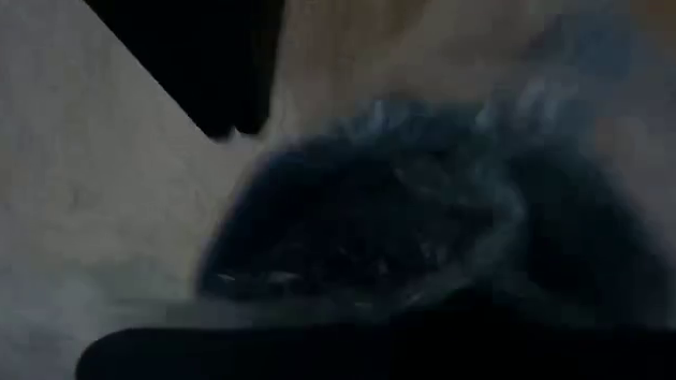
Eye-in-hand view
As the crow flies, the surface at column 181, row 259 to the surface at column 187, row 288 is 0.015 m.
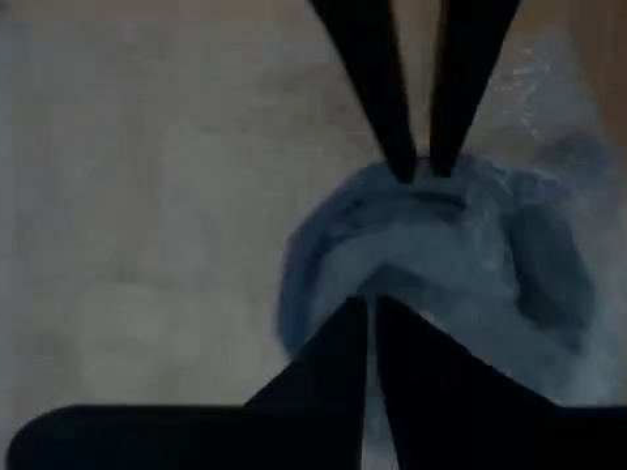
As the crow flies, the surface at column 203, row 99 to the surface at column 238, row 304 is 0.108 m.
